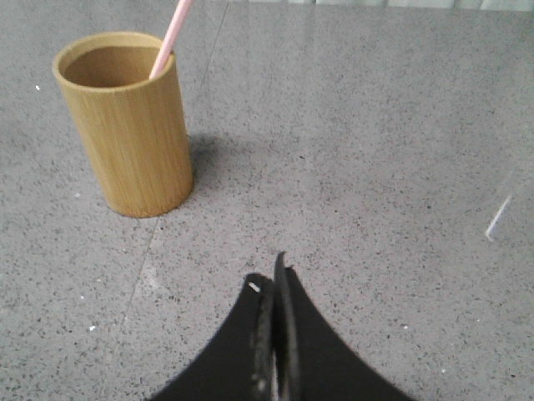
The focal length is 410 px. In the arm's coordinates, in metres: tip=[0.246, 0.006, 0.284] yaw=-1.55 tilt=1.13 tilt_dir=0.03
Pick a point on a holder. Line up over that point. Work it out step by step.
Holder: pixel (129, 125)
Spot straight below the gripper: below the picture
Offset right in the picture ~ -0.098 m
Offset up in the picture ~ 0.176 m
Picture right, in the arm's axes = (cos(yaw), sin(yaw)) = (cos(-1.55), sin(-1.55)) = (0.021, -1.000)
Picture up, in the arm's axes = (-sin(yaw), cos(yaw)) = (1.000, 0.021)
Move = offset right * picture right + offset up * picture up = -0.098 * (0.021, -1.000) + 0.176 * (1.000, 0.021) = (0.174, 0.102) m
Target = tip + move = (0.246, 0.006) + (0.174, 0.102) = (0.420, 0.108) m
Distance to move = sqrt(0.174**2 + 0.102**2) = 0.202 m
Lined up before the move (within 0.02 m)? 0.202 >= 0.02, so no
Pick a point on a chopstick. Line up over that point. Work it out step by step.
Chopstick: pixel (171, 38)
Spot straight below the gripper: below the picture
Offset right in the picture ~ -0.068 m
Offset up in the picture ~ 0.221 m
Picture right, in the arm's axes = (cos(yaw), sin(yaw)) = (cos(-1.55), sin(-1.55)) = (0.021, -1.000)
Picture up, in the arm's axes = (-sin(yaw), cos(yaw)) = (1.000, 0.021)
Move = offset right * picture right + offset up * picture up = -0.068 * (0.021, -1.000) + 0.221 * (1.000, 0.021) = (0.220, 0.073) m
Target = tip + move = (0.246, 0.006) + (0.220, 0.073) = (0.466, 0.079) m
Distance to move = sqrt(0.220**2 + 0.073**2) = 0.232 m
Lined up before the move (within 0.02 m)? 0.232 >= 0.02, so no
